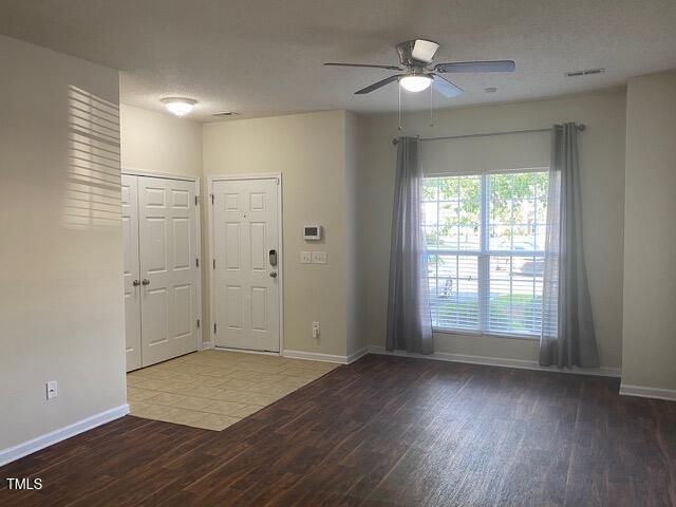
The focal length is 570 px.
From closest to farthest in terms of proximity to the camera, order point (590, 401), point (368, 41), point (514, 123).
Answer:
point (368, 41) → point (590, 401) → point (514, 123)

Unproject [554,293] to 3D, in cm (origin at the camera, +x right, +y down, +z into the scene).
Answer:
(205, 38, 542)

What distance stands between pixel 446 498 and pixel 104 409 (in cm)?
261

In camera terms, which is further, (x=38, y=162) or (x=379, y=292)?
(x=379, y=292)

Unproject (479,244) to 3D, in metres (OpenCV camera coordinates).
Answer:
(1.44, -0.09, 5.82)

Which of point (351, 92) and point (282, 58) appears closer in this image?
point (282, 58)

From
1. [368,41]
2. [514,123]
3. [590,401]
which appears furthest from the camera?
[514,123]

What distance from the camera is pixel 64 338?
390cm

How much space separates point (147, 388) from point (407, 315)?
2.68 m

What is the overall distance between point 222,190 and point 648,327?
4472mm

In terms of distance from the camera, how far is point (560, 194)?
536cm

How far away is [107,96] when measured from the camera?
13.9 ft

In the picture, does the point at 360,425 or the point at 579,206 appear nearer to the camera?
the point at 360,425

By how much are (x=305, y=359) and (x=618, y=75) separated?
398 centimetres

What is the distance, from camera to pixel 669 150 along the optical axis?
179 inches

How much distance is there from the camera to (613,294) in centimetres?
530

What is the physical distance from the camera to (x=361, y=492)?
3.09 meters

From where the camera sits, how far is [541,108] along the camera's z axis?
5.51 meters

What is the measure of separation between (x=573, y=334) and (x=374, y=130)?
293cm

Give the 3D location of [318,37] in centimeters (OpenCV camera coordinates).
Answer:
(-12, -135, 357)

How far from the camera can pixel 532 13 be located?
10.5 ft

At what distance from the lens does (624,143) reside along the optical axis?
521 centimetres

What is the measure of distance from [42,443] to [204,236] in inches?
128
